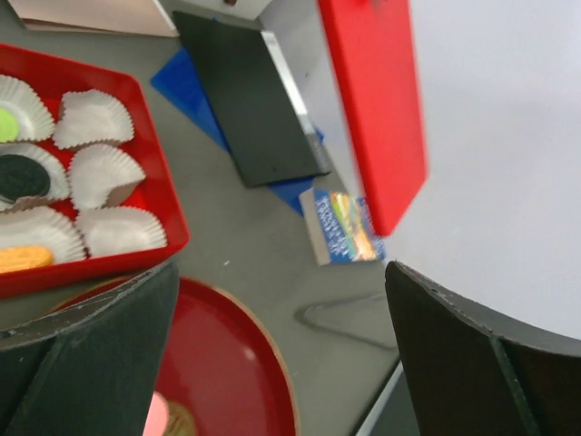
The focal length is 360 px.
With the picture turned half a revolution, where would the gripper lie relative to the orange cookie seen at <29, 256>, left or right?
Answer:
left
A stop to keep the orange cookie seen at <29, 256> from being dragged toward the gripper should go on which side of the orange cookie seen at <29, 256>, right or left, in the camera's view?
Answer:
right
